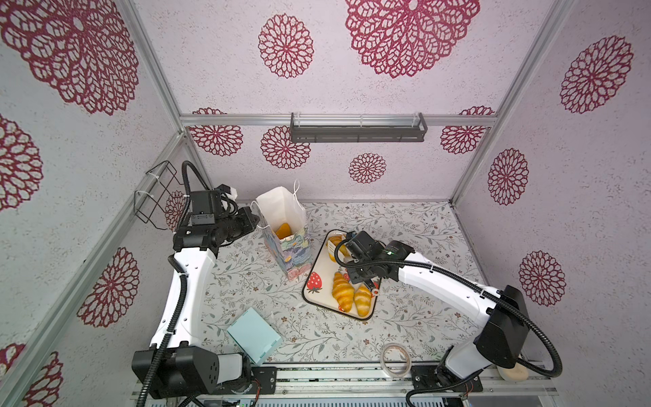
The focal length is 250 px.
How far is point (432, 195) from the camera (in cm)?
127.4
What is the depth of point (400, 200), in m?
1.267
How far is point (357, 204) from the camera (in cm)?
123.8
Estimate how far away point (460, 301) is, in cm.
47.1
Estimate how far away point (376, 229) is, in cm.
113.9
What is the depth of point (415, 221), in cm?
117.1
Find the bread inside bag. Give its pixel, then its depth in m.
(284, 230), 1.042 m
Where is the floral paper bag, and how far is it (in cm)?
(280, 212), 101.7 cm
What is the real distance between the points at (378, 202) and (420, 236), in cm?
25.9
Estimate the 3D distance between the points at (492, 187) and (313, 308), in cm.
85.8
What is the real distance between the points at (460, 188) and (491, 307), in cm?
90.2
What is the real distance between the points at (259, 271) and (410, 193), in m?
0.816
